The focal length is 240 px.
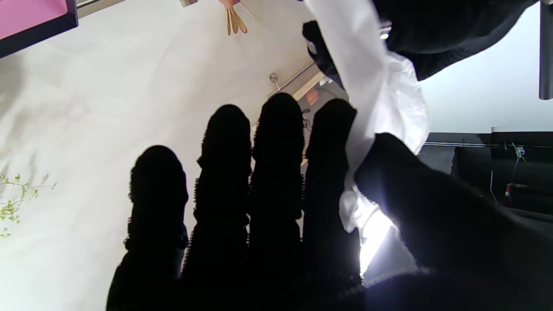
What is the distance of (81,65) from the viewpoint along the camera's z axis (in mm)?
491

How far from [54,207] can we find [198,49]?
49.2cm

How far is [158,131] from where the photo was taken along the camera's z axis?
59.7 centimetres

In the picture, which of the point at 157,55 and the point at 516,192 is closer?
the point at 157,55

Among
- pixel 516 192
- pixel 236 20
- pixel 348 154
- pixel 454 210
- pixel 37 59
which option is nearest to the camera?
pixel 454 210

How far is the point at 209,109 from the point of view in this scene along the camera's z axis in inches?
25.98

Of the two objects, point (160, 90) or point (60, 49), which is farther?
point (160, 90)

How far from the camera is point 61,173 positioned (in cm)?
49.4

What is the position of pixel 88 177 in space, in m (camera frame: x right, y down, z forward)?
(-0.402, 0.051, 0.525)

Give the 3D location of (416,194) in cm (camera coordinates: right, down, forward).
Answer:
(4.1, 1.1, 6.5)

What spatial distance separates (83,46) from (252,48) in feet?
1.364

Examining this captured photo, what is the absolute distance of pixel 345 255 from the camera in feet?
0.275

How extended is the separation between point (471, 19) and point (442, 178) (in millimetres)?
89

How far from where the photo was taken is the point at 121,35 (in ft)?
1.728

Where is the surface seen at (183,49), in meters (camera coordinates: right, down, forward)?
(-0.219, -0.271, 0.607)

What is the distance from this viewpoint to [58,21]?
268mm

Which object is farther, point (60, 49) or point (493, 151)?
point (493, 151)

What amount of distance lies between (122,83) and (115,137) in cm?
12.5

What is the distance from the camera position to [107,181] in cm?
54.8

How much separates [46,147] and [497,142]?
3.537m

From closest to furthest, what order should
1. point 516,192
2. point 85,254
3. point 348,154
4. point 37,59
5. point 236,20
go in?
point 348,154 < point 37,59 < point 85,254 < point 236,20 < point 516,192

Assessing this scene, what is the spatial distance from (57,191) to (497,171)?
11.439 feet

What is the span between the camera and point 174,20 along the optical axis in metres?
0.587
